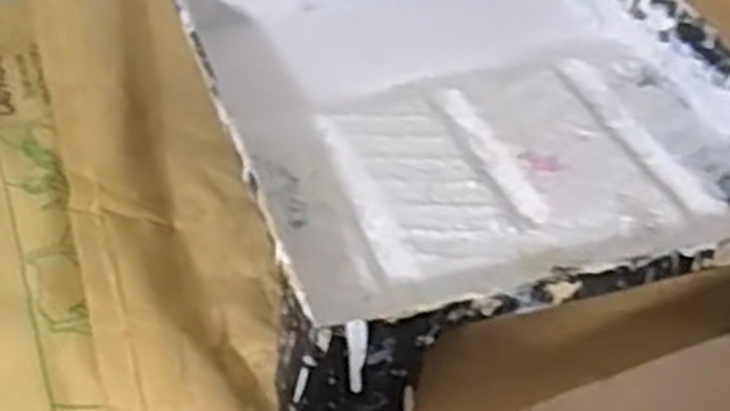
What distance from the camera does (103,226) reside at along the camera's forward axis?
535mm

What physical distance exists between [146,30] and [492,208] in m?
0.31

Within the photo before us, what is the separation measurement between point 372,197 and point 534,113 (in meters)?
0.13

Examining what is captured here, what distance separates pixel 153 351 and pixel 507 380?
0.648ft

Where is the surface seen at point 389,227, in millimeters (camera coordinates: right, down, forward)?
(12, 13, 538)

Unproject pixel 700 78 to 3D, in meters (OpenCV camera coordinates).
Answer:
(0.195, -0.073, 0.620)

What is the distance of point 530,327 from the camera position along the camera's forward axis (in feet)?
1.78

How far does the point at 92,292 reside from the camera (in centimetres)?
49.0

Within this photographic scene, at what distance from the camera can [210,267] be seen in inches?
21.59

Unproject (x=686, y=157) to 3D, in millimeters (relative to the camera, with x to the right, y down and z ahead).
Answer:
(178, -25, 588)

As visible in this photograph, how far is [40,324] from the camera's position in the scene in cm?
50.3

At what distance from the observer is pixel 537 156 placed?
0.59 meters

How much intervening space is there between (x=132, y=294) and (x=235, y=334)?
0.195 feet

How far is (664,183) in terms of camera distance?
1.880 ft

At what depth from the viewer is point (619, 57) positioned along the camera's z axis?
667 millimetres

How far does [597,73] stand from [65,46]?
351mm

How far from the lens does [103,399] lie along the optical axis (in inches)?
18.87

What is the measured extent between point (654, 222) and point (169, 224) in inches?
10.58
